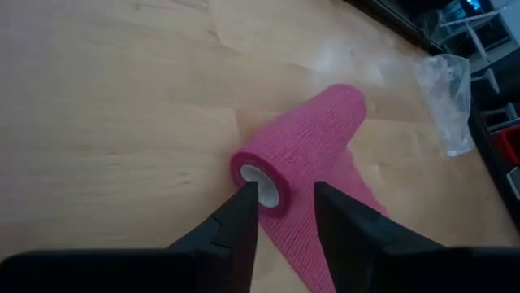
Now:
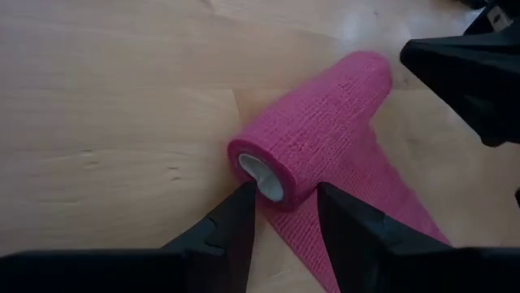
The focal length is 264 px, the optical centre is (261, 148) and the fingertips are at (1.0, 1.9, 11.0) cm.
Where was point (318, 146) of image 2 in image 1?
[308, 161]
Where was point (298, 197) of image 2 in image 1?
[291, 203]
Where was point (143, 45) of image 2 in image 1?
[158, 65]
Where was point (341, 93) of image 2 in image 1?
[326, 118]
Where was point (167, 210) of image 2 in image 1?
[177, 210]
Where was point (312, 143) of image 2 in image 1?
[304, 158]
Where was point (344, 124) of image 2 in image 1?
[329, 144]
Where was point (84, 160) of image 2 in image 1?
[110, 161]
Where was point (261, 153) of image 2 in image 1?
[263, 164]
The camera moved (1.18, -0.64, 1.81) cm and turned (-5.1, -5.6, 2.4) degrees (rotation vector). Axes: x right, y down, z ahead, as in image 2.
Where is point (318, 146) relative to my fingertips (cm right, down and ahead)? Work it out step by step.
Same point in image 1: (308, 161)
Lens distortion: small
Without the rotation = (308, 161) rotated by (5.1, 5.6, -2.4) degrees = (335, 135)
Disparity in x = 335 - 318 = 17 px
Pixels from centre = 335 - 261 = 74 px
Depth = (focal length × move right - pixels from centre × move ahead) / disparity = (264 × 1.18 - 74 × 1.81) / 17 = (311.52 - 133.94) / 17 = 177.58 / 17 = 10.4 cm
Right of the camera = (x - centre x) × depth / focal length = (318 - 261) × 10.4 / 264 = 2.2 cm
Down from the camera = (y - centre y) × depth / focal length = (146 - 148) × 10.4 / 264 = -0.1 cm
From the fingertips = (right, down, depth) - fingertips = (2.2, -0.1, 10.4) - (1.0, 1.9, 11.0) = (1.2, -2.0, -0.6) cm
Would the fingertips close on that exact spot? no
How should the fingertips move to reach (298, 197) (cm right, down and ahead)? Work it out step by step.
Same point in image 1: (291, 203)
Lens distortion: small
Without the rotation = (291, 203) rotated by (5.1, 5.6, -2.4) degrees = (319, 178)
Disparity in x = 319 - 298 = 21 px
Pixels from centre = 319 - 261 = 58 px
Depth = (focal length × move right - pixels from centre × move ahead) / disparity = (264 × 1.18 - 58 × 1.81) / 21 = (311.52 - 104.98) / 21 = 206.54 / 21 = 9.8 cm
Right of the camera = (x - centre x) × depth / focal length = (298 - 261) × 9.8 / 264 = 1.4 cm
Down from the camera = (y - centre y) × depth / focal length = (197 - 148) × 9.8 / 264 = 1.8 cm
From the fingertips = (right, down, depth) - fingertips = (1.4, 1.8, 9.8) - (1.0, 1.9, 11.0) = (0.4, -0.1, -1.2) cm
Would the fingertips close on that exact spot? yes
